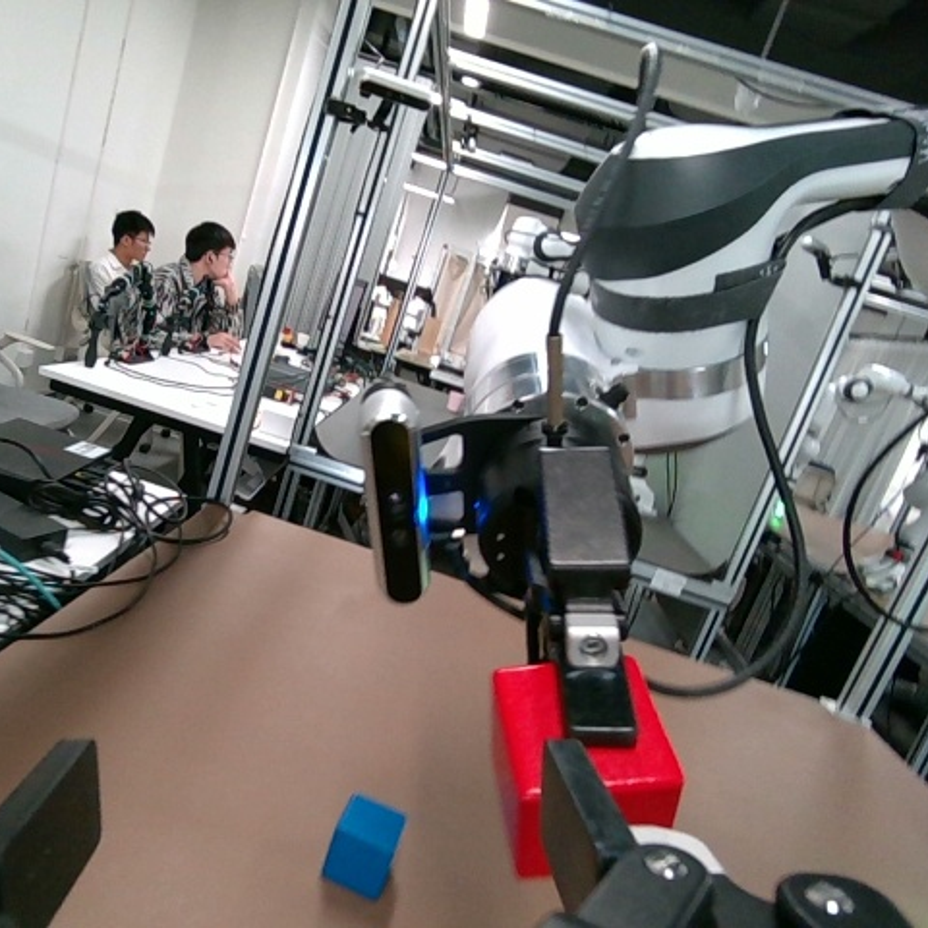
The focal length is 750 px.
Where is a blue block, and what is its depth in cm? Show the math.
Pixel: (370, 826)
Endpoints: (333, 836), (394, 856)
Size in pixels = √((394 − 333)² + (856 − 836)²) = 64 px
Real size ≈ 4.8 cm
Distance = focal length × real size / size in pixels = 750 × 4.8 / 64 = 56.2 cm
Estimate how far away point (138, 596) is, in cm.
91.9
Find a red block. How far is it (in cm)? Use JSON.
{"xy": [644, 778], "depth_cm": 28.6}
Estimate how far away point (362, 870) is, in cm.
57.3
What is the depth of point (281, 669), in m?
0.862
